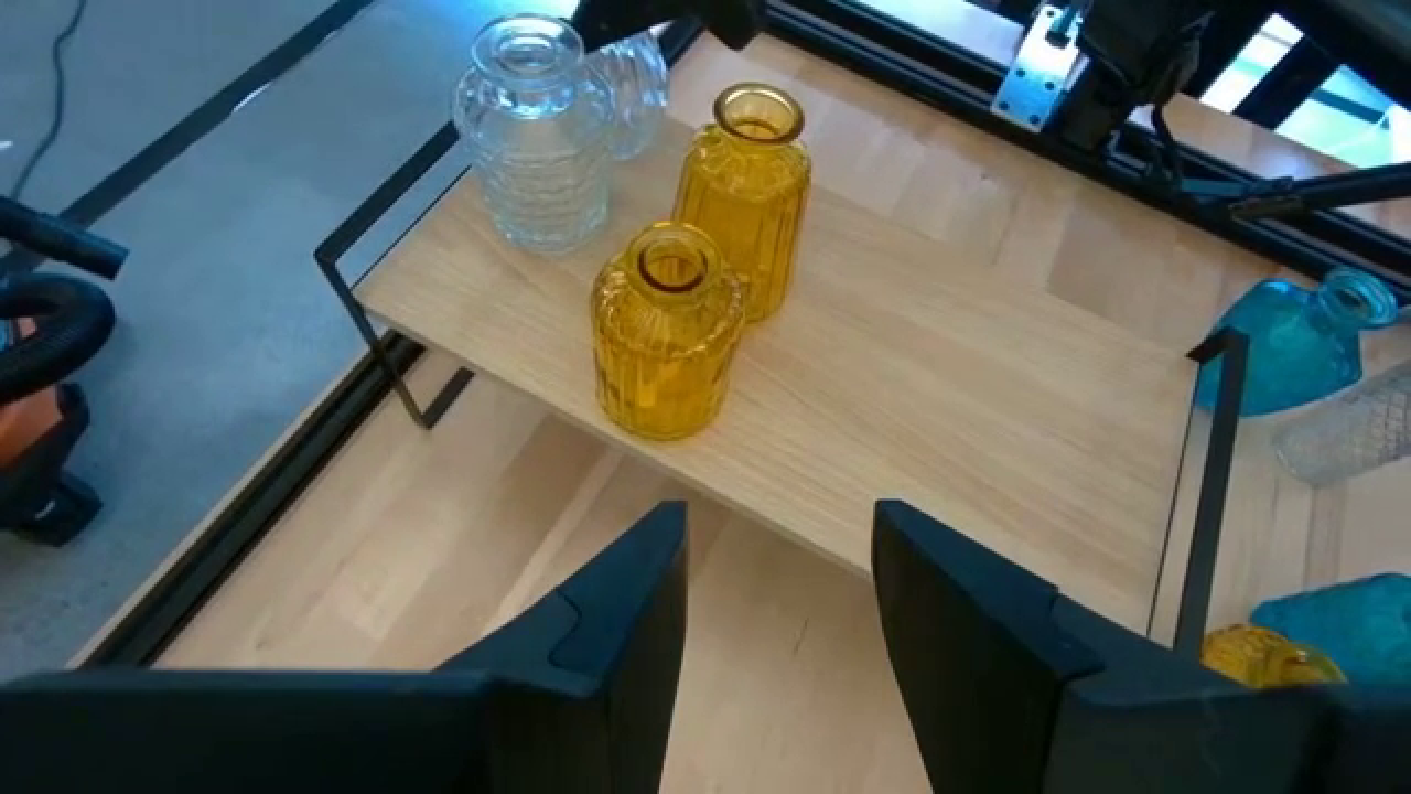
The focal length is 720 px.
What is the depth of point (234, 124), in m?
1.619
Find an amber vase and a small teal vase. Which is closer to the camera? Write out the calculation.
Amber vase: at (741, 195), depth ≈ 29.1 cm
Small teal vase: at (1301, 323), depth ≈ 46.9 cm
Comparison: 29.1 < 46.9
Closer: amber vase
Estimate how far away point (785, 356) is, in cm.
36.1
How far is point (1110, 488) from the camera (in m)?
0.345
